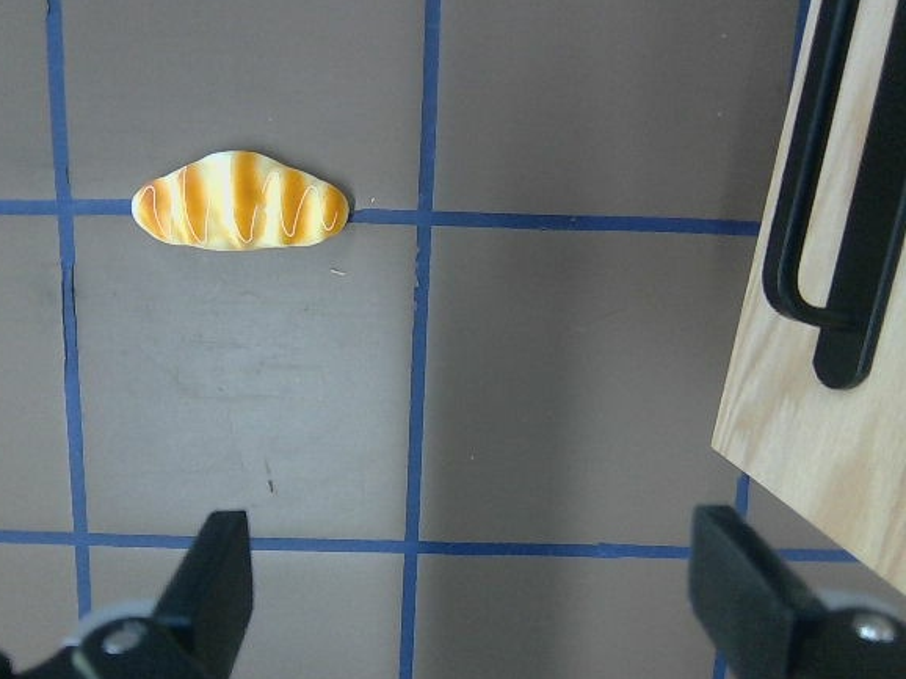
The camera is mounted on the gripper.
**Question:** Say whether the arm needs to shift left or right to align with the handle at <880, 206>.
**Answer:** Right.

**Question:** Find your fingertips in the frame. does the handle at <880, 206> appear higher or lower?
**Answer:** Higher.

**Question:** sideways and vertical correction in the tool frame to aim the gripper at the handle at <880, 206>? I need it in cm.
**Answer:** Right: 16.0 centimetres, then up: 6.5 centimetres.

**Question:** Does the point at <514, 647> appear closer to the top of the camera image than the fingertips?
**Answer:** No.

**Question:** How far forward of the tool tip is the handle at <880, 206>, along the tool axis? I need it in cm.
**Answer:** 13.6 centimetres.

